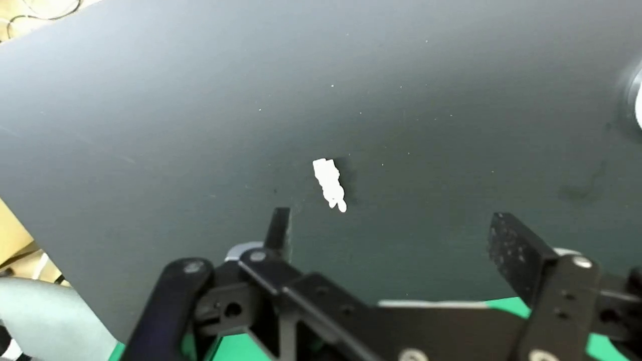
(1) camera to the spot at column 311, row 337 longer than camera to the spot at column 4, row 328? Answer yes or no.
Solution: No
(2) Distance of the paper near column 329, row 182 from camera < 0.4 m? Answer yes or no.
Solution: No
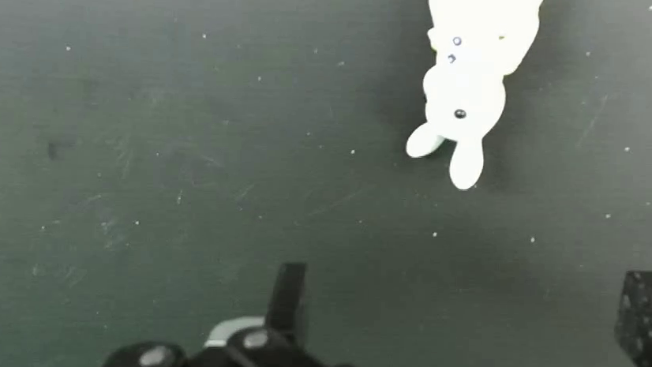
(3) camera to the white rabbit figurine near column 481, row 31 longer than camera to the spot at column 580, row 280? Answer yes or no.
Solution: No
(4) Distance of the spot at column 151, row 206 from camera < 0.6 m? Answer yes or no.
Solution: Yes
